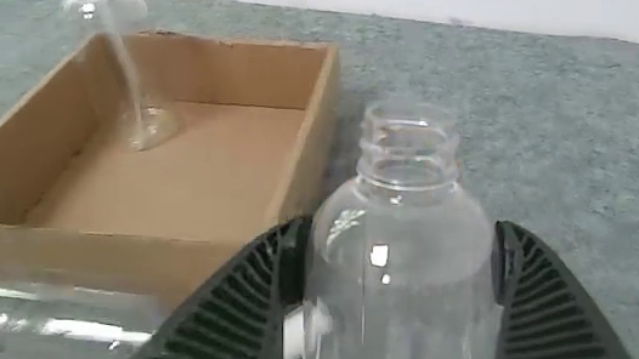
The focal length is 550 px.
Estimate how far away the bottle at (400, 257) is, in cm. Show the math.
Actual span ≈ 4.0 cm
Opposite edges: (307, 257), (491, 257)
Apparent span = 491 - 307 = 184 px
Depth = focal length * actual span / apparent span = 550 * 4.0 / 184 = 12.0 cm
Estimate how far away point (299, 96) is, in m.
0.355
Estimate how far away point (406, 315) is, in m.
0.112
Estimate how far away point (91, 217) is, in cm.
28.7
